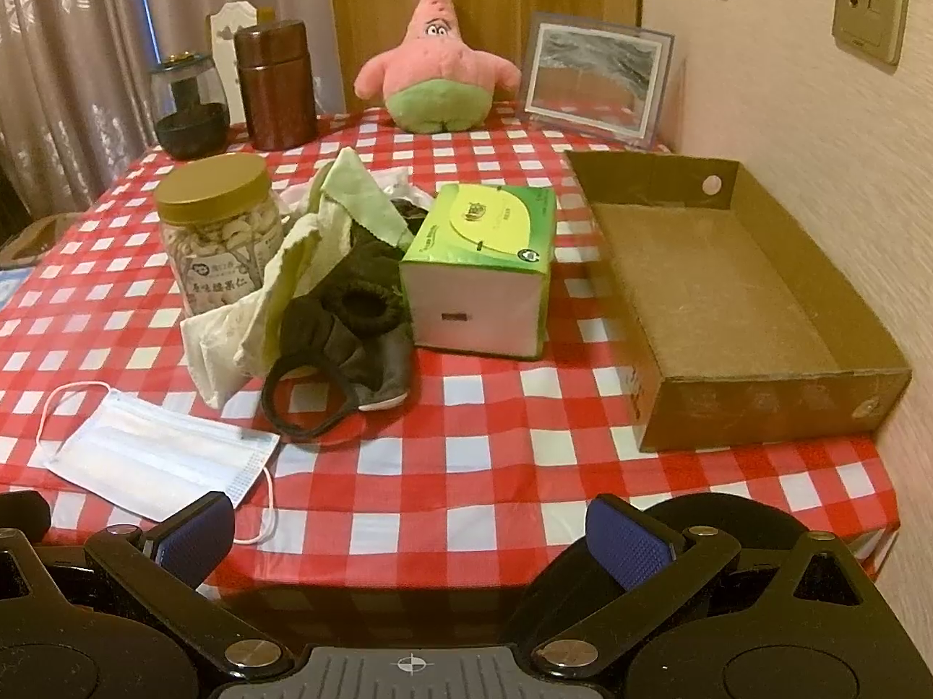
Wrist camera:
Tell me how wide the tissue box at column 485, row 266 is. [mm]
96 mm.
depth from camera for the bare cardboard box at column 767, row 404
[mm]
277 mm.
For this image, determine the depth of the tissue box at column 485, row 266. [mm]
335 mm.
